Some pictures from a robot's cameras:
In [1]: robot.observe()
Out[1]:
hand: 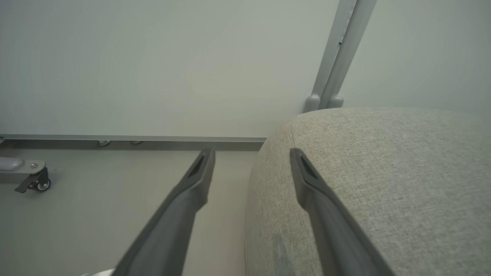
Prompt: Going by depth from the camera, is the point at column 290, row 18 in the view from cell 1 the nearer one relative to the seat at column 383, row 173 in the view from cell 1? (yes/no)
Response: no

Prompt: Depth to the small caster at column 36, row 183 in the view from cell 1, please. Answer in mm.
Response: about 465 millimetres

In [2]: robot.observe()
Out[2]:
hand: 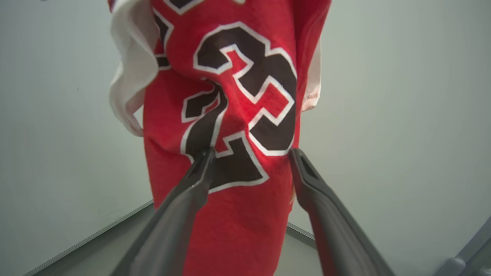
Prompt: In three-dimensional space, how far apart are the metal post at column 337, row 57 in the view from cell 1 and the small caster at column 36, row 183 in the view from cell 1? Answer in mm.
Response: about 849 millimetres

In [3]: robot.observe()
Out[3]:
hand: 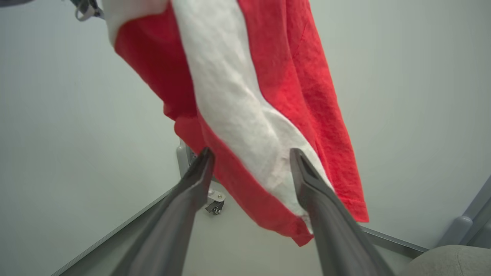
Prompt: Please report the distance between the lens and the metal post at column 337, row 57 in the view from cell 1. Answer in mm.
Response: about 468 millimetres

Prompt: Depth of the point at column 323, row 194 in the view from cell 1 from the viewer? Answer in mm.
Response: about 76 millimetres

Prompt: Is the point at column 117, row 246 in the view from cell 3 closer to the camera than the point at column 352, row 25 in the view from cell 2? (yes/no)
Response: no

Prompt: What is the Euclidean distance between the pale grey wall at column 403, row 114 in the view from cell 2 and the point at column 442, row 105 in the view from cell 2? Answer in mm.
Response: about 77 millimetres

